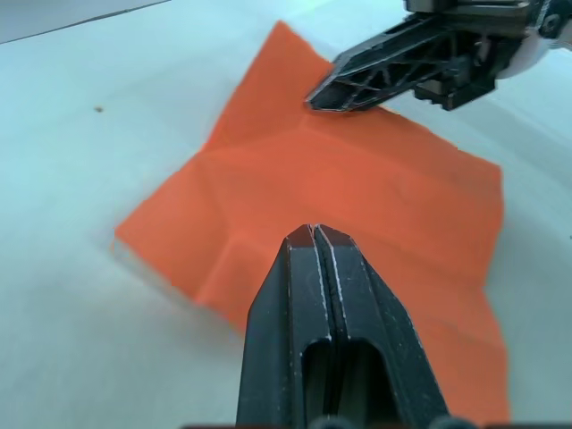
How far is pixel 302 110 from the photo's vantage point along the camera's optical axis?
0.543 feet

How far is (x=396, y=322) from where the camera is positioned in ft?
0.21

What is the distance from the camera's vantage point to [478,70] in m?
0.17

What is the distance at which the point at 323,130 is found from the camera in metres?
0.17

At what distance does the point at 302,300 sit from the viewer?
0.06 m

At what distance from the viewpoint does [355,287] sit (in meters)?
0.07

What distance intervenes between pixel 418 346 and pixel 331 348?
0.02m

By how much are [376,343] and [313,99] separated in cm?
12.8

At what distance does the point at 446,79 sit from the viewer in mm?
168

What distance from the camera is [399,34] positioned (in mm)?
157

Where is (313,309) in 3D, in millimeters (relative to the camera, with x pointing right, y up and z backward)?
(5, -17, -61)

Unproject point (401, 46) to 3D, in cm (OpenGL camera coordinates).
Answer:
(5.2, 7.4, -15.6)

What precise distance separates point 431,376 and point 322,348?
0.02 m

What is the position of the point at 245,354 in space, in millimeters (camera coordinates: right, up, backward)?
(-7, -24, -60)

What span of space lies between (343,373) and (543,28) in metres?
0.16

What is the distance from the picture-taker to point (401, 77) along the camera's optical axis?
16.3 centimetres
